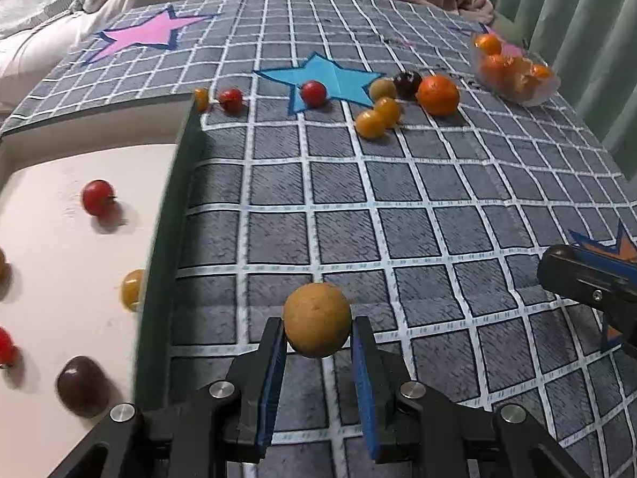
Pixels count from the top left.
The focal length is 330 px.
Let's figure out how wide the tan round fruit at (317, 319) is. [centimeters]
Approximately 2.4 cm.
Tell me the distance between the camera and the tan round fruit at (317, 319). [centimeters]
Roughly 10.8 cm from the viewpoint.
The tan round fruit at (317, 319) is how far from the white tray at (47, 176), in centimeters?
Somewhere around 25.0 cm.
